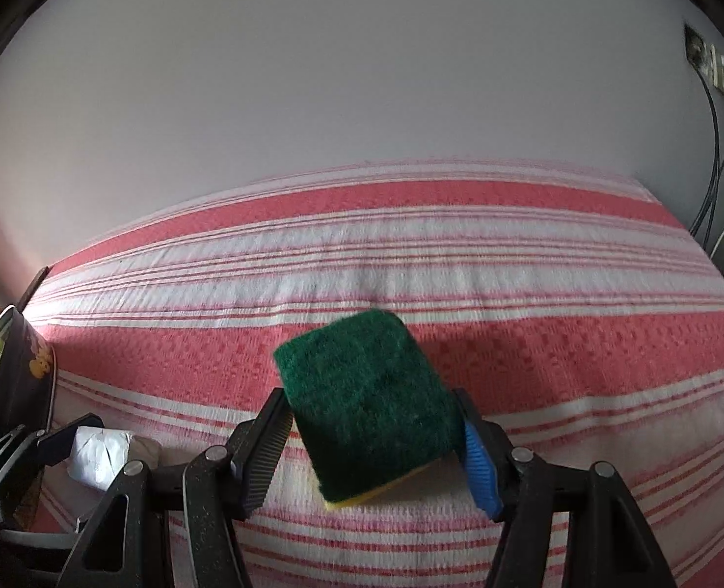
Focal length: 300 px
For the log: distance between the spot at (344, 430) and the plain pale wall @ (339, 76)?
The distance is about 12.4 inches.
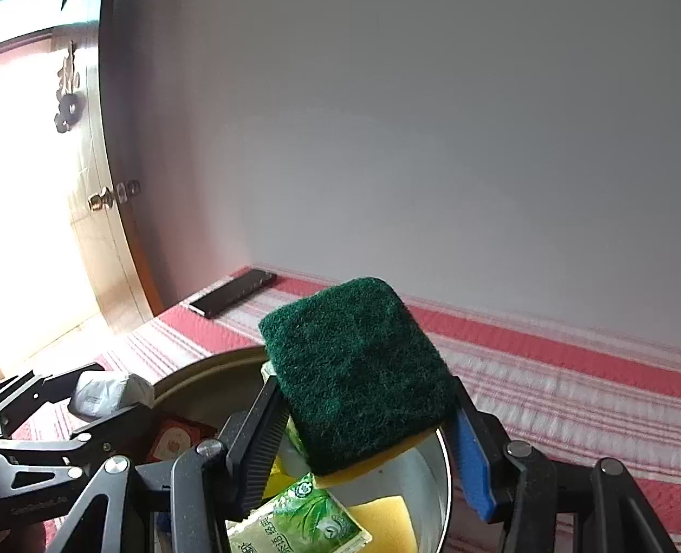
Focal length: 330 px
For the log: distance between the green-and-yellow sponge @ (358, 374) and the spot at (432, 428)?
The distance is about 1.2 inches.
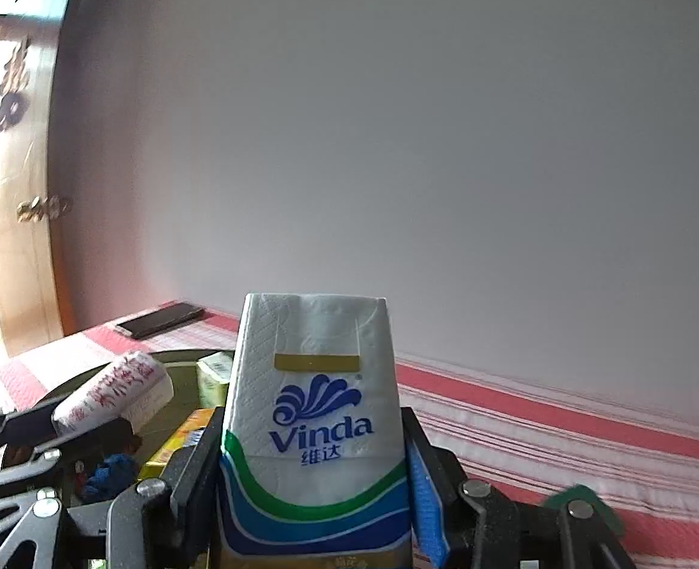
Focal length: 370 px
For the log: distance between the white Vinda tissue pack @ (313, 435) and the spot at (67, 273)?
The distance is about 36.8 inches.
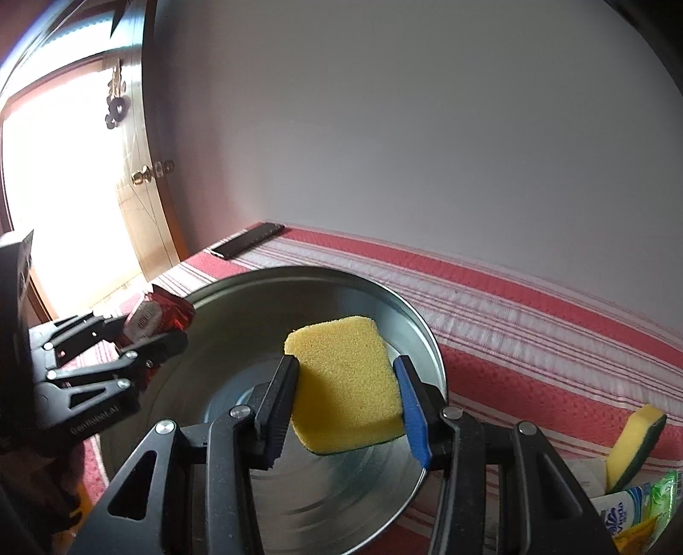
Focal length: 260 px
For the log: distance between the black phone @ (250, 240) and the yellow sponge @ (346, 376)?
The distance is about 17.0 inches.
